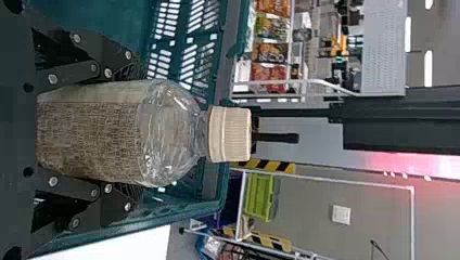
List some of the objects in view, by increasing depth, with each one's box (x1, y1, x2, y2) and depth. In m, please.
- teal plastic crate: [27, 0, 250, 255], 0.454 m
- white pegboard panel: [361, 0, 407, 95], 1.229 m
- green plastic crate: [244, 173, 280, 222], 1.812 m

